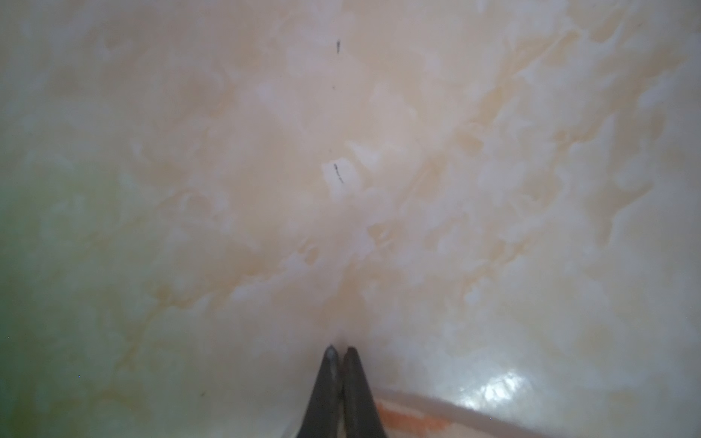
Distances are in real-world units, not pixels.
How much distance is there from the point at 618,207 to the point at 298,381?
135 millimetres

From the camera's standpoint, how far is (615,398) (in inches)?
3.74

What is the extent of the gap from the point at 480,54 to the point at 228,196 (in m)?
0.11

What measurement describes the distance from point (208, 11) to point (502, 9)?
0.12m

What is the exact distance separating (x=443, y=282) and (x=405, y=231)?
0.076ft

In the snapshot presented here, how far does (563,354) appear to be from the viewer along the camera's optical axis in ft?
0.31

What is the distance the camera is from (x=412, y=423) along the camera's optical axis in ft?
0.32

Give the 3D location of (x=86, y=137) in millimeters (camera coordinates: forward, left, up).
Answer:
(104, 114, 33)

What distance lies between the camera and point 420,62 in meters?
0.10

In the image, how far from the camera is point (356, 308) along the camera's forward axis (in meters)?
0.10

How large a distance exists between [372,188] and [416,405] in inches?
3.11

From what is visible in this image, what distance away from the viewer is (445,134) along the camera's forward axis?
99 mm

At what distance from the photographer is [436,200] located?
0.323 feet

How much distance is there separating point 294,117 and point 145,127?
2.53 inches

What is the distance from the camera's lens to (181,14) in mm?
104

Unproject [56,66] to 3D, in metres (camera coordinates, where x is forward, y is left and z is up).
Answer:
(0.105, 0.130, 0.063)

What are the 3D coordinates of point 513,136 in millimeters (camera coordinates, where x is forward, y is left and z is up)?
(98, -61, 29)

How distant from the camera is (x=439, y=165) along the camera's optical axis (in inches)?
3.88
